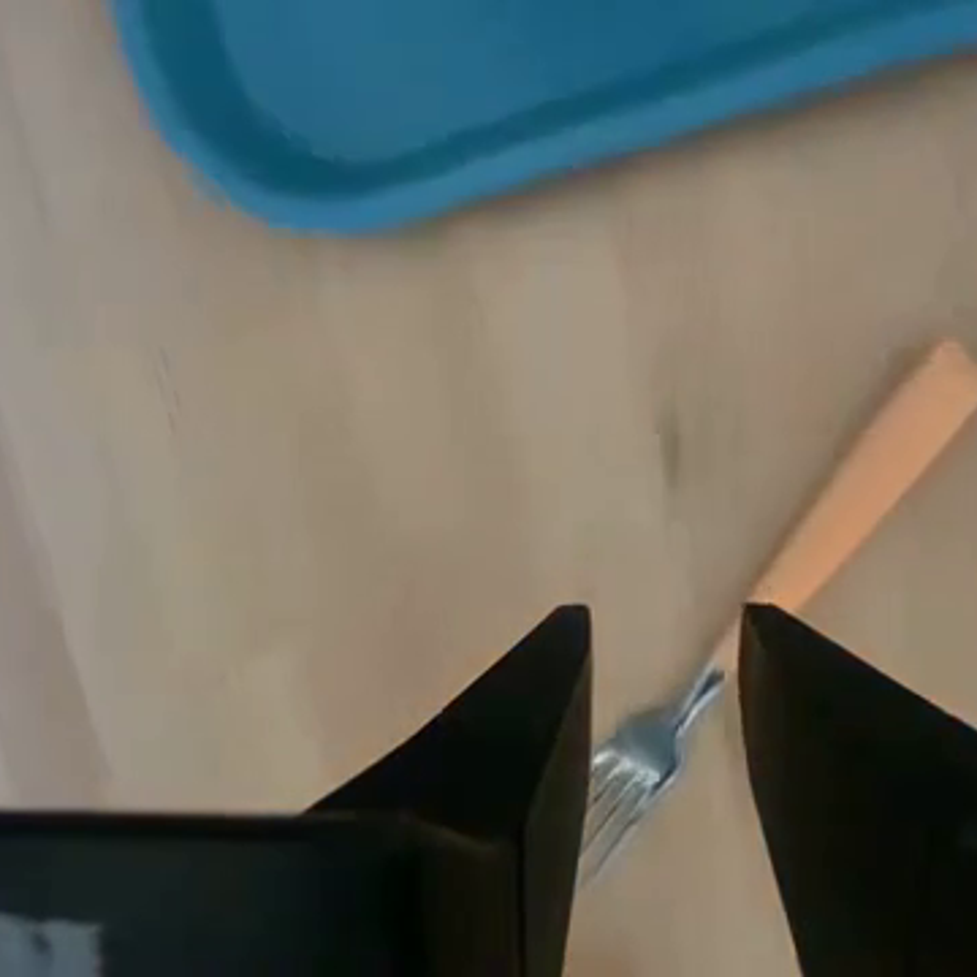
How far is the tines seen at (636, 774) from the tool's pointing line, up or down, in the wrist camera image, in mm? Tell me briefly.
Estimate: 120 millimetres down.

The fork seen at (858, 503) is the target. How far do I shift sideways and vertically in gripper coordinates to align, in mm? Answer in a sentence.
The alignment correction needed for the fork seen at (858, 503) in the tool frame is 68 millimetres to the right and 31 millimetres down.

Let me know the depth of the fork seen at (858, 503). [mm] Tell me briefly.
249 millimetres or so.

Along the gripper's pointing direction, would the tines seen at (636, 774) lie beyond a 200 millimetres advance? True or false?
False

